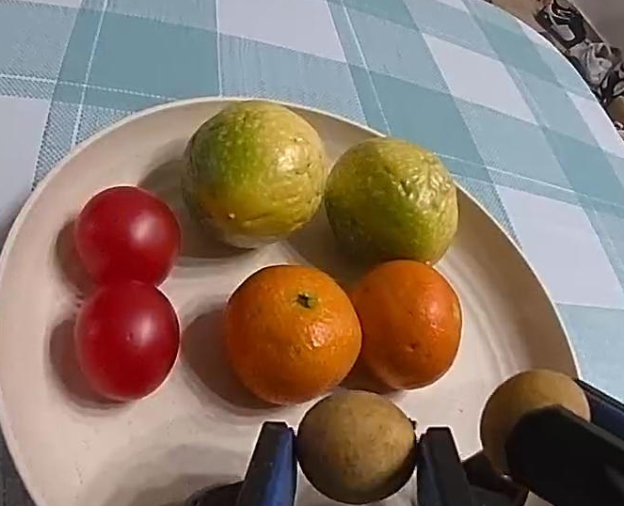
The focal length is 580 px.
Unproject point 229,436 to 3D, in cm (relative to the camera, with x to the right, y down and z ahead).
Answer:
(-2.4, 5.2, 15.9)

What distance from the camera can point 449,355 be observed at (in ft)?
0.574

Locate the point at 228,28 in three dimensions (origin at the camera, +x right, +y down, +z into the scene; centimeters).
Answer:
(-4.6, -12.0, 29.2)

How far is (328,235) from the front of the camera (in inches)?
8.62

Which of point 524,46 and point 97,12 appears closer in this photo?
point 97,12

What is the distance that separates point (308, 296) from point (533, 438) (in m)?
0.071

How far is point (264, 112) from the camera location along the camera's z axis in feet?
0.580

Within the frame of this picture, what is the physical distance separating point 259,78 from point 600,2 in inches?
94.46

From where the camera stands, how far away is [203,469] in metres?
0.150

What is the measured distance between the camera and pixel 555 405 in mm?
114

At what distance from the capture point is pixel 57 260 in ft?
0.530

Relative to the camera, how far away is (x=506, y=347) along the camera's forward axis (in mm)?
219

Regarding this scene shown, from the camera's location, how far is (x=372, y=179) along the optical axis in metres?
0.191

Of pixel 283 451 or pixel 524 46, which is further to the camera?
pixel 524 46

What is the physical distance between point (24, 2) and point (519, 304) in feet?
0.891

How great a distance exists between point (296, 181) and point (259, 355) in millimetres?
55

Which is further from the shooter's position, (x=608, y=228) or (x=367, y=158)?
(x=608, y=228)
